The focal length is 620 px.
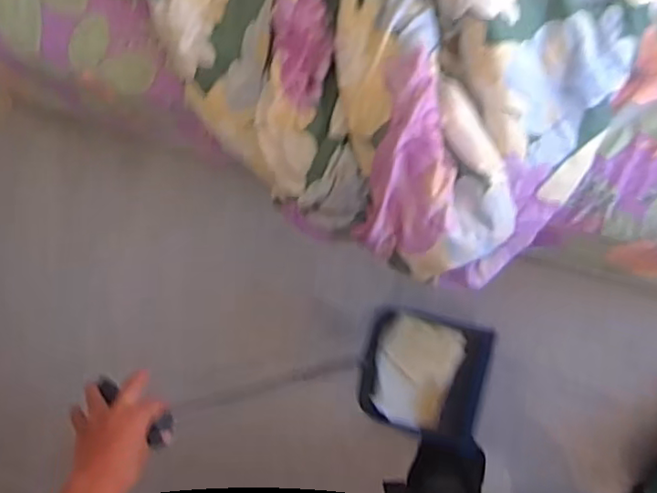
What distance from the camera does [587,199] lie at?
0.899 metres

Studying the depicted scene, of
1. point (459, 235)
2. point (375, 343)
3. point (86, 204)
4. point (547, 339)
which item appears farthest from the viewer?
point (86, 204)

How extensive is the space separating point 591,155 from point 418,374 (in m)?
0.556

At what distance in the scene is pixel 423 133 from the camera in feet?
2.385

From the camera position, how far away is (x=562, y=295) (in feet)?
4.466

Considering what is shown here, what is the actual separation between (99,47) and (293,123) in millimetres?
395

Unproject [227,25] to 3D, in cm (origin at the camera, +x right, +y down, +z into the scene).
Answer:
(-14.7, -32.3, 91.0)

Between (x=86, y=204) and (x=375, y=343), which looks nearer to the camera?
(x=375, y=343)

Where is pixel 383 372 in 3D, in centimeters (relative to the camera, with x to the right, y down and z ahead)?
(10.9, 24.8, 123.2)

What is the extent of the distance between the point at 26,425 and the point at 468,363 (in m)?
1.225

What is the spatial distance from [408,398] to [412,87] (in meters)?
0.683

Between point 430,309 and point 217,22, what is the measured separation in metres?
0.784

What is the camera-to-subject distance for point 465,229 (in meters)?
0.730

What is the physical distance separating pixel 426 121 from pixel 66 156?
1.132 m

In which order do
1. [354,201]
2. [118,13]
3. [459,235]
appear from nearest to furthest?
1. [459,235]
2. [354,201]
3. [118,13]

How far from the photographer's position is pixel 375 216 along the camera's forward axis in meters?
0.745

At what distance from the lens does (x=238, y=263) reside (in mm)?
1472

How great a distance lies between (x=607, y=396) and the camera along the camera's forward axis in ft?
4.403

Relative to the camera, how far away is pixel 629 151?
88.1 centimetres

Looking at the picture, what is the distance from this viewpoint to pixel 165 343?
1.460 m

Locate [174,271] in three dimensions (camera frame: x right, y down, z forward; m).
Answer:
(-0.371, 0.060, 1.503)

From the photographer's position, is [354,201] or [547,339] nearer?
[354,201]

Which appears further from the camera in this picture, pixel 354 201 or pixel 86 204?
pixel 86 204
